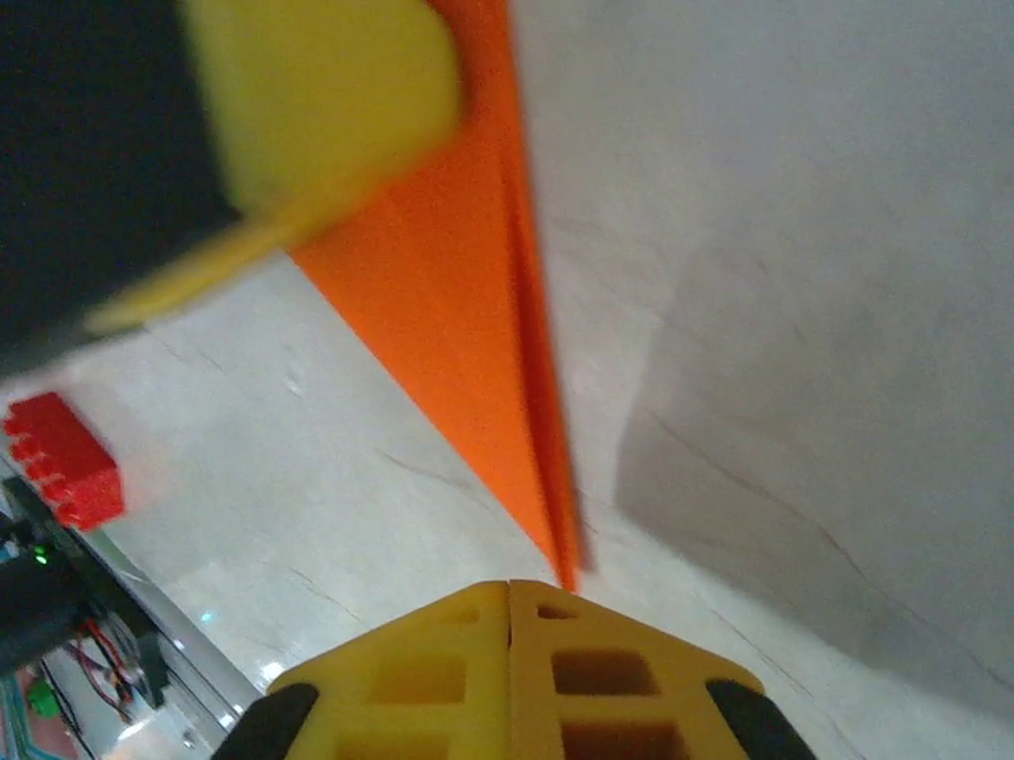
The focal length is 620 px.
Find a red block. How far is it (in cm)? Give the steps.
Pixel: (72, 467)
Edges: (35, 482), (95, 438)
Span in the image = √((95 - 35)² + (482 - 438)²) = 74 px
Real span ≈ 3.1 cm
Depth = focal length · real span / span in the image = 620 · 3.1 / 74 = 26.0 cm
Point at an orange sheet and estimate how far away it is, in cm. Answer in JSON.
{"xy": [431, 273], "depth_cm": 11.0}
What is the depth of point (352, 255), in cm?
12.1
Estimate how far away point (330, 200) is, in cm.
8.8
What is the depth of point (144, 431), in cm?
23.2
